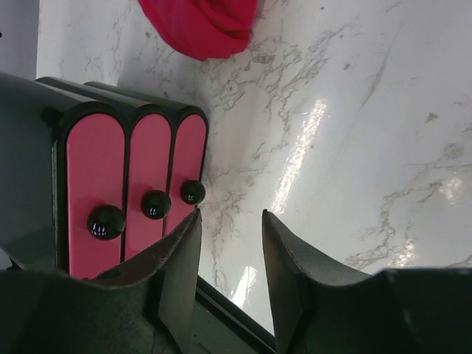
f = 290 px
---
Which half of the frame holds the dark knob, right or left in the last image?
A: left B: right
A
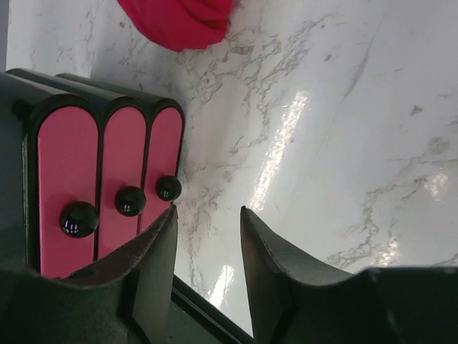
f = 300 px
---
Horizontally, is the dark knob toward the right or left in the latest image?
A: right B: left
B
